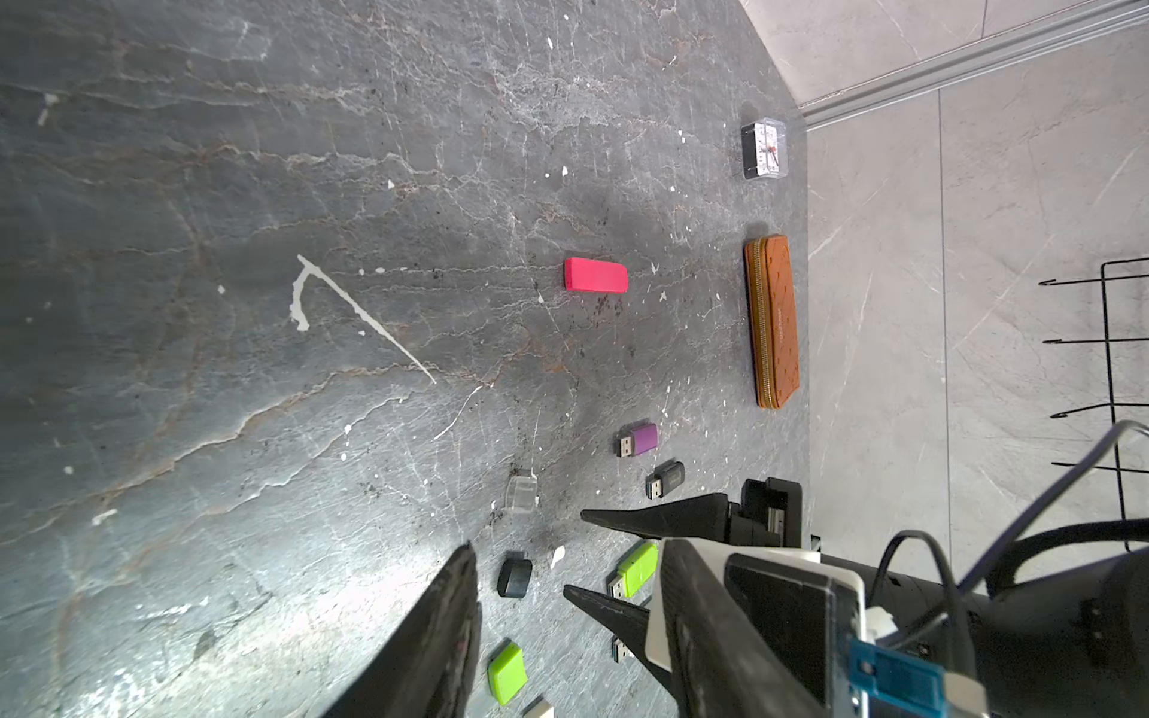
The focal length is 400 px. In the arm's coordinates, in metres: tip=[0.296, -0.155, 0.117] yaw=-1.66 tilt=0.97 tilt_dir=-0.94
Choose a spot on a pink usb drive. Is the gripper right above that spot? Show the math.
Pink usb drive: at (592, 275)
Where the gripper would land: (387, 494)
Offset right in the image ≈ 0.115 m
Offset up in the image ≈ 0.106 m
Image right, in the arm's axes = (cos(yaw), sin(yaw)) = (cos(-1.66), sin(-1.66)) = (-0.089, -0.996)
Image up, in the arm's axes = (-sin(yaw), cos(yaw)) = (0.996, -0.089)
Move = offset right × image right + offset up × image up = 0.115 × (-0.089, -0.996) + 0.106 × (0.996, -0.089) = (0.095, -0.124) m
Target = tip + move = (0.296, -0.155) + (0.095, -0.124) = (0.391, -0.279) m
Length of the move = √(0.095² + (-0.124)²) = 0.156 m
Lined up (within 0.02 m)? 0.156 ≥ 0.02, so no
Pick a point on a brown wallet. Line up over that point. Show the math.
Brown wallet: at (768, 252)
Where the gripper would land: (387, 494)
Offset right in the image ≈ 0.402 m
Offset up in the image ≈ 0.180 m
Image right, in the arm's axes = (cos(yaw), sin(yaw)) = (cos(-1.66), sin(-1.66)) = (-0.089, -0.996)
Image up, in the arm's axes = (-sin(yaw), cos(yaw)) = (0.996, -0.089)
Move = offset right × image right + offset up × image up = 0.402 × (-0.089, -0.996) + 0.180 × (0.996, -0.089) = (0.144, -0.416) m
Target = tip + move = (0.296, -0.155) + (0.144, -0.416) = (0.440, -0.571) m
Length of the move = √(0.144² + (-0.416)²) = 0.440 m
Lined up before the move (within 0.02 m)? 0.440 ≥ 0.02, so no
